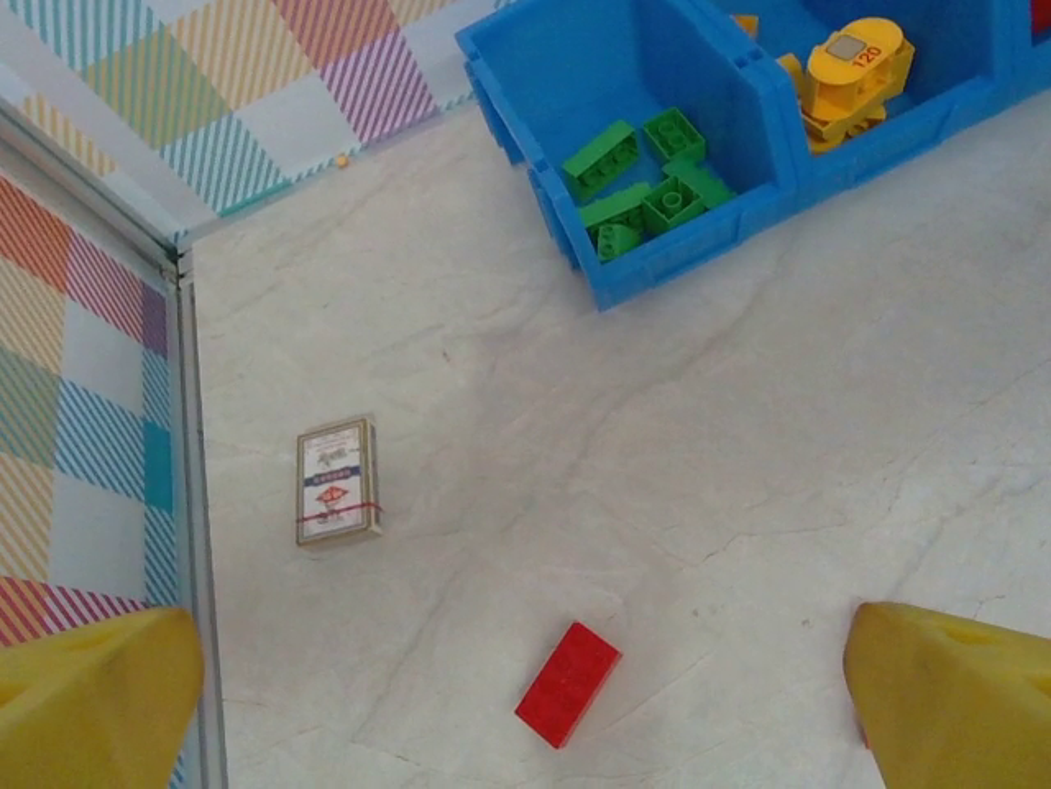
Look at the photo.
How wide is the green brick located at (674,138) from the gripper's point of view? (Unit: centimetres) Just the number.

3.4

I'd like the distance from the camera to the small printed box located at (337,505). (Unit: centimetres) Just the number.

46.0

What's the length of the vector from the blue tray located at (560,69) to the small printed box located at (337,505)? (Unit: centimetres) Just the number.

38.9

